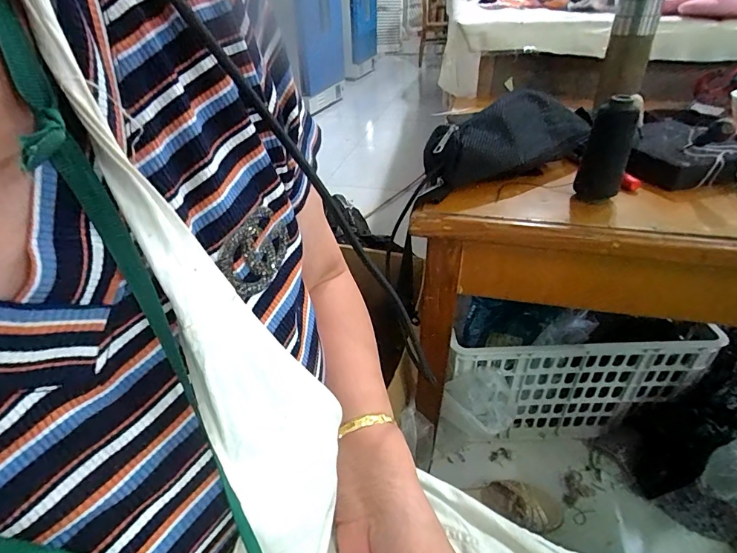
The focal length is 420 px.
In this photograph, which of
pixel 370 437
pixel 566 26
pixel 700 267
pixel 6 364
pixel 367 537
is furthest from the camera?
pixel 566 26

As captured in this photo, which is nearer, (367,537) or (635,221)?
(367,537)

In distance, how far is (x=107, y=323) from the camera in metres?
0.15

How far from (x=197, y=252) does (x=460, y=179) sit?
380 mm

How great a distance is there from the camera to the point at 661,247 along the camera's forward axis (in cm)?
43.3

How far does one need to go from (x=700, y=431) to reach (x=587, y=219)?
1.807 feet

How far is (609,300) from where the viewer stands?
49.7 centimetres

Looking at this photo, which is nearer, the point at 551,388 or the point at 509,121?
the point at 509,121

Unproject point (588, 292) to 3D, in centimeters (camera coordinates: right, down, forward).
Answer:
(26.0, 1.9, 49.8)

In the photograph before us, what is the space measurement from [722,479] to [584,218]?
1.804 ft

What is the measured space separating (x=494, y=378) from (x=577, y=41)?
34.06 inches

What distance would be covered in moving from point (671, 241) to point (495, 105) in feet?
0.84

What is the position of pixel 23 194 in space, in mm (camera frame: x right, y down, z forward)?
(-104, -25, 127)

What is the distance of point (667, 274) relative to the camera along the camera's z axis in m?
0.46

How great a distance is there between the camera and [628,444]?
837mm

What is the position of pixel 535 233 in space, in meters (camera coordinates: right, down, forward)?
(0.187, -0.049, 0.471)

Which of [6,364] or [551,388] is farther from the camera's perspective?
[551,388]

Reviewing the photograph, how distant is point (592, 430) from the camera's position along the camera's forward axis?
2.848 ft

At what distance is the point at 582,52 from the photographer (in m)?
1.01

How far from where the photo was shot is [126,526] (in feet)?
0.49

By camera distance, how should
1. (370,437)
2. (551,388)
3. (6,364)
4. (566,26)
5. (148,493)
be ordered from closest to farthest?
1. (6,364)
2. (148,493)
3. (370,437)
4. (551,388)
5. (566,26)

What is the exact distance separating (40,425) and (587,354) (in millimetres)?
799

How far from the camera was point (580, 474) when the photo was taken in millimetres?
823
